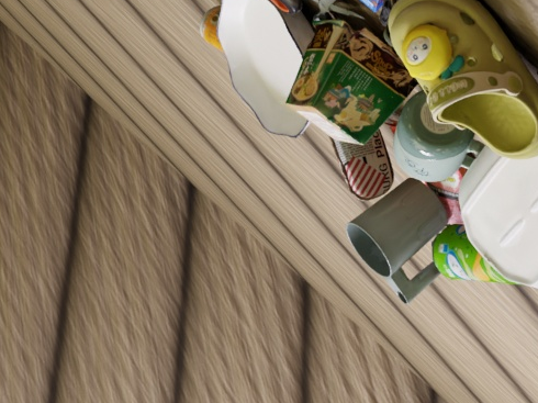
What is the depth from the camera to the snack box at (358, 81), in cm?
113.3
